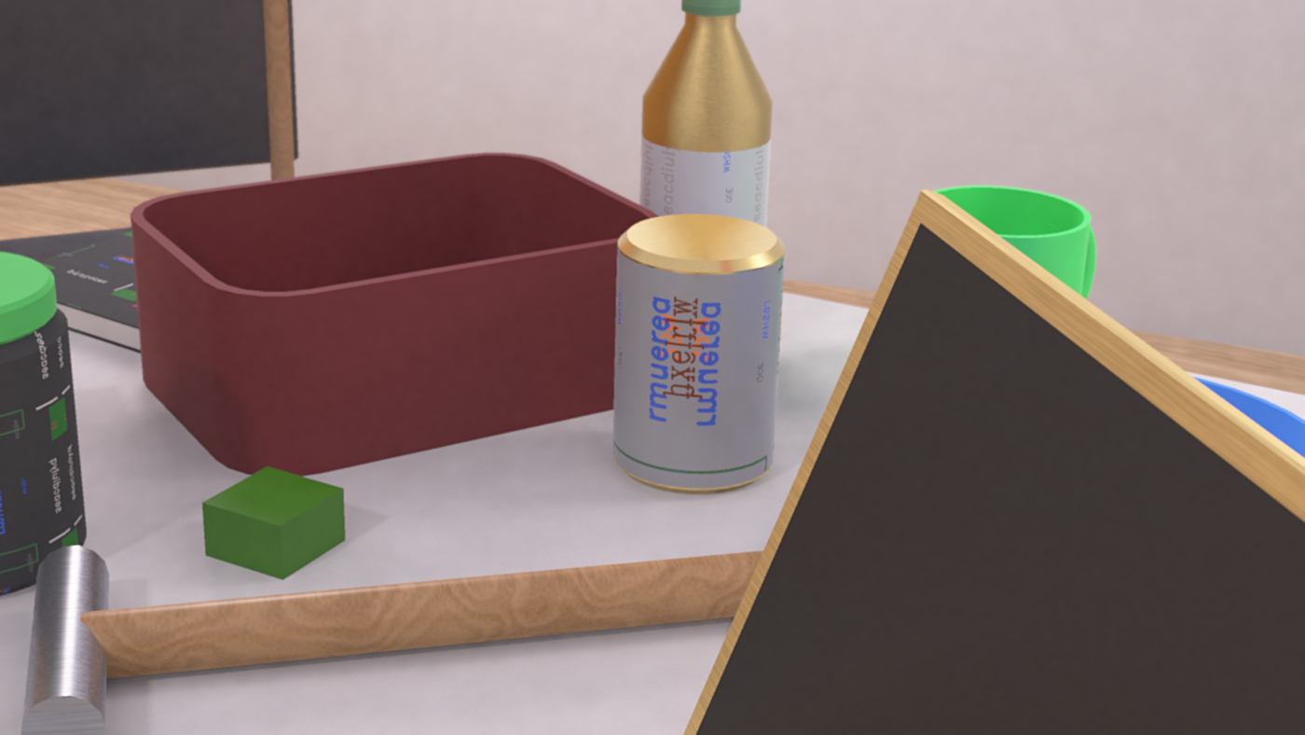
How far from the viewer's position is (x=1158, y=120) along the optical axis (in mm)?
3205

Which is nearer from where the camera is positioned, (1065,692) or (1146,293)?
(1065,692)

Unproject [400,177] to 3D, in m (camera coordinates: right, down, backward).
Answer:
(-0.134, -0.101, -1.020)

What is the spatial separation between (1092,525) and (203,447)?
1.727 feet

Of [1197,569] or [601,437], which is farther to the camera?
[601,437]

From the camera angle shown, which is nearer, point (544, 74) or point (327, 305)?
point (327, 305)

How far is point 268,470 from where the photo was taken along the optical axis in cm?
80.7

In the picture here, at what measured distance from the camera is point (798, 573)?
59.4 centimetres

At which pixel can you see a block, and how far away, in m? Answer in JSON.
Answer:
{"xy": [274, 522], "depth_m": 0.762}

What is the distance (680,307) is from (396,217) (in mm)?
263

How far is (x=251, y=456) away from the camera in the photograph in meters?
0.855

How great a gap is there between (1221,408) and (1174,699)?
2.61 inches

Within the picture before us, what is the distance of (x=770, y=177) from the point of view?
3487mm

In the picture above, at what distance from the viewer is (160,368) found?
921 mm

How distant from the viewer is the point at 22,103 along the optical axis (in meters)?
2.132

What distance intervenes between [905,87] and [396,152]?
1.030 m

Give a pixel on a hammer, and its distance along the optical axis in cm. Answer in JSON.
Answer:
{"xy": [335, 621], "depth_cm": 70.0}

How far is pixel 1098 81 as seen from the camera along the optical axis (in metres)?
3.218

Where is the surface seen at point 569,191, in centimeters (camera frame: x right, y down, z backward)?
(-4.4, -9.3, -101.3)
